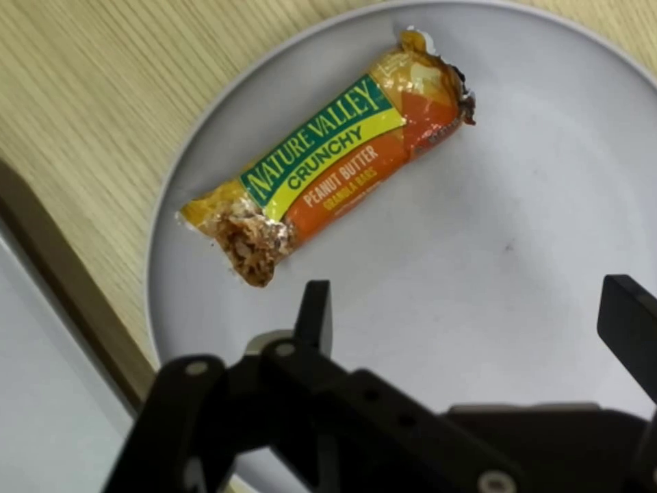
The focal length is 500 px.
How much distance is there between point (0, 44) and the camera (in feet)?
0.726

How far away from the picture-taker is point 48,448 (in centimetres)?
27.5

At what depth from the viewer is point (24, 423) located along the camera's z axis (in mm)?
271

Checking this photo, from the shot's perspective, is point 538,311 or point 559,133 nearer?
point 559,133

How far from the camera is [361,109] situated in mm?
191

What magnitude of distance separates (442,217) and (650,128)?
9.6 cm

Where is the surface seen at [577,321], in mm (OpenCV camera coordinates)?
(122, 37, 236)

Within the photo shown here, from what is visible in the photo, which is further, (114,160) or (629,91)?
(114,160)

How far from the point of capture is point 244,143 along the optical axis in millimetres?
218

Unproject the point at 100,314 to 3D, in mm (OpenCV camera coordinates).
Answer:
(-110, 33, 254)

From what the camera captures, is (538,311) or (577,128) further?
(538,311)

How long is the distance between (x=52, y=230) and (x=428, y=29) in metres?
0.191

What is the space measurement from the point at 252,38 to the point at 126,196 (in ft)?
0.300

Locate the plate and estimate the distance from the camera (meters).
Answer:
(545,171), 0.216 meters

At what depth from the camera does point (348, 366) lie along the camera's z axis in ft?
0.819

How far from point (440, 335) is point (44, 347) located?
0.193 metres

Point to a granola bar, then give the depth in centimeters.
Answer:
(326,155), 19.6 centimeters

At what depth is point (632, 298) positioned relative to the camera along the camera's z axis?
0.132m

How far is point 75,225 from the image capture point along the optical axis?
242mm
